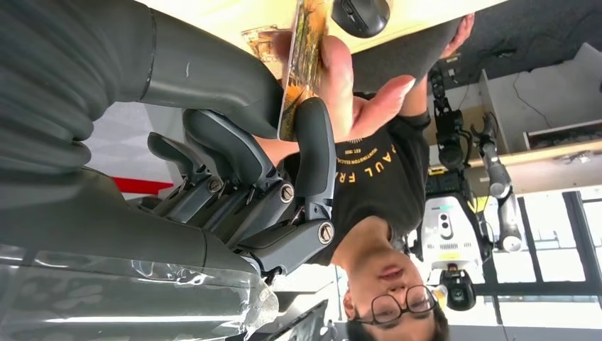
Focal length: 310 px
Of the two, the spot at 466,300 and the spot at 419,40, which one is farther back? The spot at 466,300
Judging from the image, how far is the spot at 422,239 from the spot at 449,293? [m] 0.27 m
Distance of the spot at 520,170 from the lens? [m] 2.09 m
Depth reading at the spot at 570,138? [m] 1.96 m
